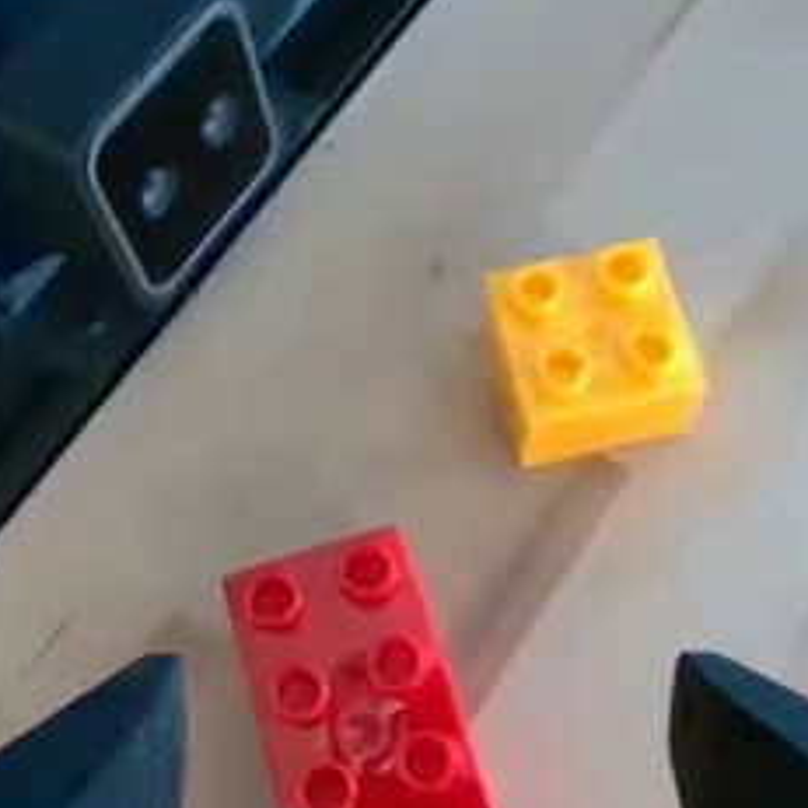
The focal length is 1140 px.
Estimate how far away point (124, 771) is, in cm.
8.3
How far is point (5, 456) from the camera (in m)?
0.223
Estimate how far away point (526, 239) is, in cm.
23.0
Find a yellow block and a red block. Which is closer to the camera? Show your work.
Yellow block: pixel (592, 355), depth ≈ 19.9 cm
Red block: pixel (372, 743), depth ≈ 17.8 cm
Compare the depths: 17.8 < 19.9
Closer to the camera: red block
